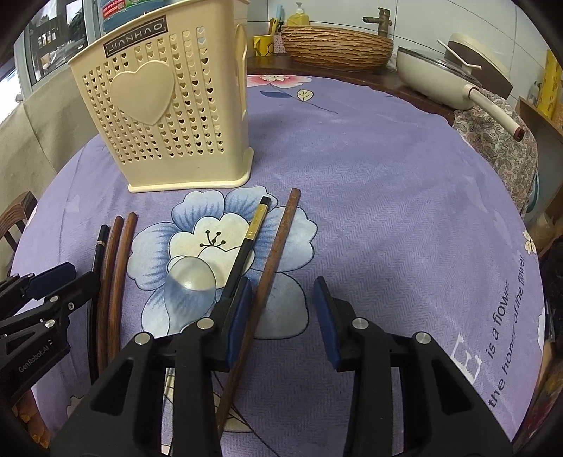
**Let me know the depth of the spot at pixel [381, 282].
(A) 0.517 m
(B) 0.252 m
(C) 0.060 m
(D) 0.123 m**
D

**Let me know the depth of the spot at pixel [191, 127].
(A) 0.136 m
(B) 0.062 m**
A

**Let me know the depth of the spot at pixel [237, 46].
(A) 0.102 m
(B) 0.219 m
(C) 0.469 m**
A

